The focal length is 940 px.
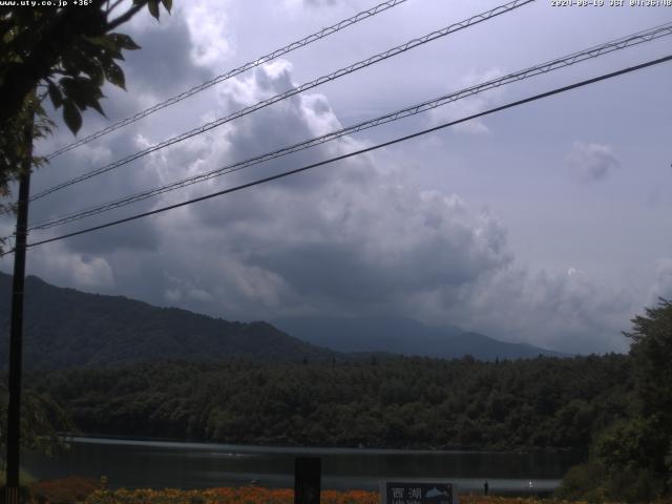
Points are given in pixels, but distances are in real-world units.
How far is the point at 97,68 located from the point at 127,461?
217 feet

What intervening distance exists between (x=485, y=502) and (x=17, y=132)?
14.8 meters

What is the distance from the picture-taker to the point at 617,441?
1153 inches

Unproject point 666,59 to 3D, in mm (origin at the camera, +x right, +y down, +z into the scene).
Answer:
(3989, -2327, 11344)

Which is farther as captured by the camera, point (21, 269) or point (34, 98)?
point (21, 269)

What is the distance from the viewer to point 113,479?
46.9 meters

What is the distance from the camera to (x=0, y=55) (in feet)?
16.4

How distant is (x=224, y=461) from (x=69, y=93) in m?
70.2

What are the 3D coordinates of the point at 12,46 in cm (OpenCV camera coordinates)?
(-172, -109, 498)

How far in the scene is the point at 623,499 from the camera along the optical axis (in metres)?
27.3

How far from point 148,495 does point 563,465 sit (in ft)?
212

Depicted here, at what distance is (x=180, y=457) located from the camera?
77.3 m

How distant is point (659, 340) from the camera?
2923cm

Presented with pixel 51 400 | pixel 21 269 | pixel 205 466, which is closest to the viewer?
pixel 21 269

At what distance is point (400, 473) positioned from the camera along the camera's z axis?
58.7 meters

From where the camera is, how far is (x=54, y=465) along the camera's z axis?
62812 millimetres

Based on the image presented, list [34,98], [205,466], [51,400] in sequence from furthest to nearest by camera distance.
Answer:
[205,466] > [51,400] > [34,98]

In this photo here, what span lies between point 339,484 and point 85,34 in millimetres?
40340

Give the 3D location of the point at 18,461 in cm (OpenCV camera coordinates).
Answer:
(-679, 448, 2008)

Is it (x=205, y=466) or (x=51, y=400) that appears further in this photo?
(x=205, y=466)

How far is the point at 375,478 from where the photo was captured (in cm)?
5178

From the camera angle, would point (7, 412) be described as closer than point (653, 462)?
Yes

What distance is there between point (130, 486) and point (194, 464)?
26.6 meters
